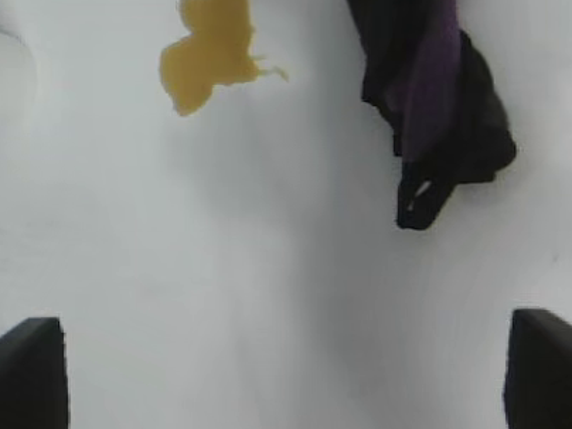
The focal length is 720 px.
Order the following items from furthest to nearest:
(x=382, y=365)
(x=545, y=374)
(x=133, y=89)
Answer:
1. (x=133, y=89)
2. (x=382, y=365)
3. (x=545, y=374)

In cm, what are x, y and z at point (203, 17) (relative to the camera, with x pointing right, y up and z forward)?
(-4.1, 9.7, 35.2)

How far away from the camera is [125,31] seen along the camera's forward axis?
37.9 cm

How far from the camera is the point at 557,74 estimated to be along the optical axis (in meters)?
0.269

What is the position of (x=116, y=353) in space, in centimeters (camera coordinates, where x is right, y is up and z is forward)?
(-9.2, -7.5, 39.7)

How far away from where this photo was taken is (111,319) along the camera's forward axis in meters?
0.397

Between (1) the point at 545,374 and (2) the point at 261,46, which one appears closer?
(1) the point at 545,374

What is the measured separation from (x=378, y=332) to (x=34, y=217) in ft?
0.730

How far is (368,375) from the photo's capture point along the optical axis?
1.045 feet

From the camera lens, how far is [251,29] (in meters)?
0.337

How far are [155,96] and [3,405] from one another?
289 mm

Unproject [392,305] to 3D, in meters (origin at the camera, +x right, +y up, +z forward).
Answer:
(0.045, -0.038, 0.310)

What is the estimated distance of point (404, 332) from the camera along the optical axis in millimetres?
309

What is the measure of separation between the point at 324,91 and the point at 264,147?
0.135ft

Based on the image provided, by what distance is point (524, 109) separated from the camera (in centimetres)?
27.6

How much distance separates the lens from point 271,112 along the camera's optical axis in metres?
0.335

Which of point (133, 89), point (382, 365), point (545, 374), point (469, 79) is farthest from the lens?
point (133, 89)

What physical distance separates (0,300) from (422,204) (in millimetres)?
292

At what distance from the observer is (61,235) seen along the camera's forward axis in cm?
41.4

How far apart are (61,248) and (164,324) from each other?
0.084 m

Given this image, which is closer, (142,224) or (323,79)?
(323,79)

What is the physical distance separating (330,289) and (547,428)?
0.218 meters

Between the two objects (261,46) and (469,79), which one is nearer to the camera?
(469,79)
